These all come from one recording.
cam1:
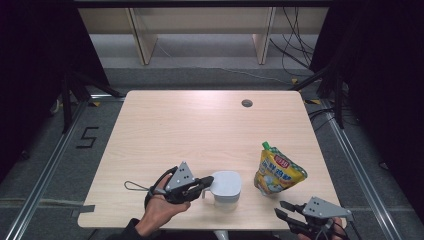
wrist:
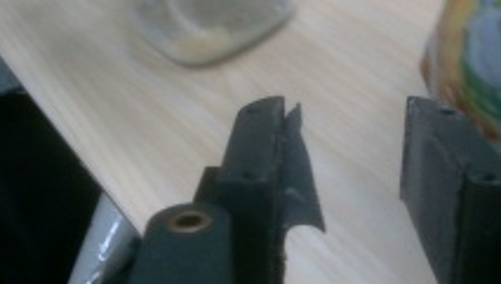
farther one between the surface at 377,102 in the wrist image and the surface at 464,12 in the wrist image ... surface at 377,102 in the wrist image
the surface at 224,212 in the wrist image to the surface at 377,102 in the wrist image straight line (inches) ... 5.9
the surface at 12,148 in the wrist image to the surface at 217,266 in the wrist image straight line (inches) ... 13.4
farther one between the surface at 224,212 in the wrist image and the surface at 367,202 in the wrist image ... surface at 367,202 in the wrist image
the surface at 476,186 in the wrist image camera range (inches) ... 2.8
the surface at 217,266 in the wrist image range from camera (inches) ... 2.5
